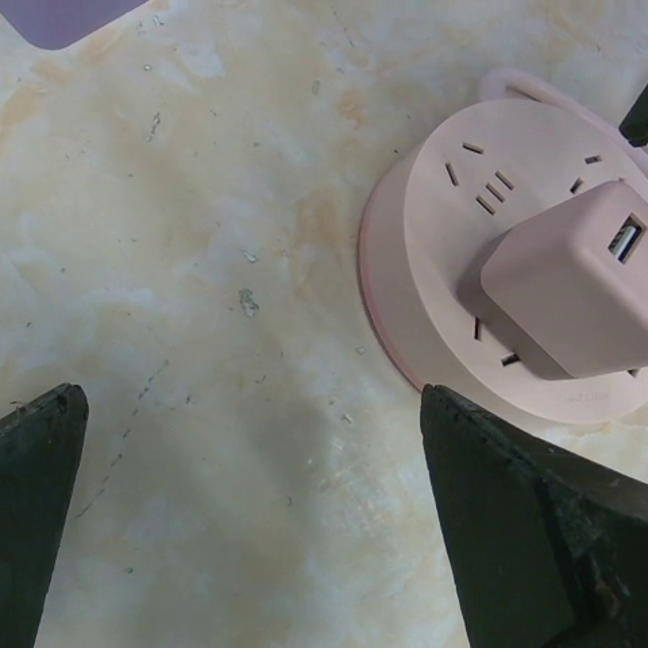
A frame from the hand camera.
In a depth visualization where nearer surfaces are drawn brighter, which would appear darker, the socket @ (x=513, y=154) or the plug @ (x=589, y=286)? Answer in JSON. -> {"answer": "the socket"}
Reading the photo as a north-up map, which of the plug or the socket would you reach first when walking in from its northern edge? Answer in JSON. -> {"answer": "the socket"}
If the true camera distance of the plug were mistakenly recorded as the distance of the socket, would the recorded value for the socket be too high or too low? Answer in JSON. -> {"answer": "too low"}
